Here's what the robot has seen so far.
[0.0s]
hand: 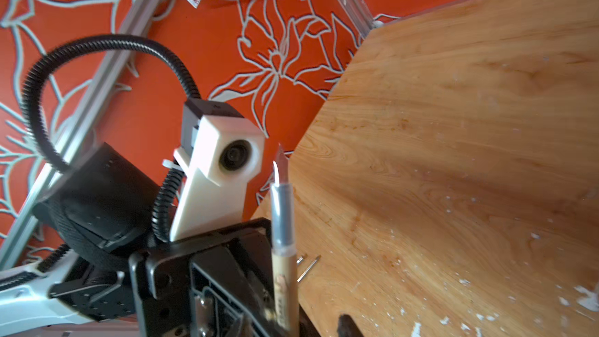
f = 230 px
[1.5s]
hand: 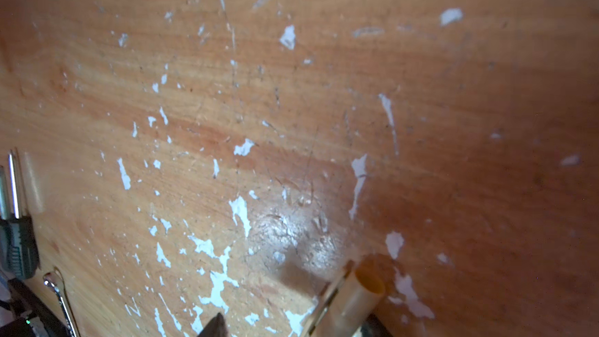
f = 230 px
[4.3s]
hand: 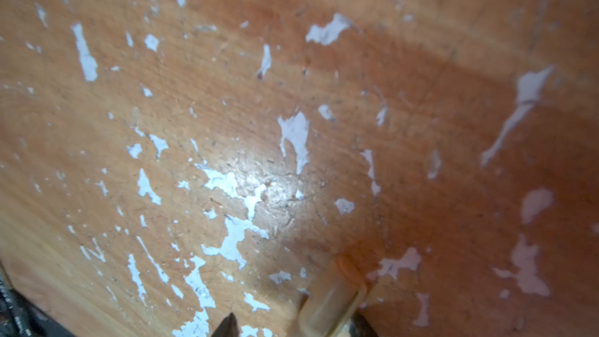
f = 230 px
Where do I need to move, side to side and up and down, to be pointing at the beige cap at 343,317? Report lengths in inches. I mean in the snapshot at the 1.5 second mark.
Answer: right: 0.8in and up: 0.4in
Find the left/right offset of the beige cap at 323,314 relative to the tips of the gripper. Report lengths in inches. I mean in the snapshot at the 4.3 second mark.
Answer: right: 0.5in
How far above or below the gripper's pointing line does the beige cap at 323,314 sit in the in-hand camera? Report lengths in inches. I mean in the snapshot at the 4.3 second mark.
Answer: up: 0.3in
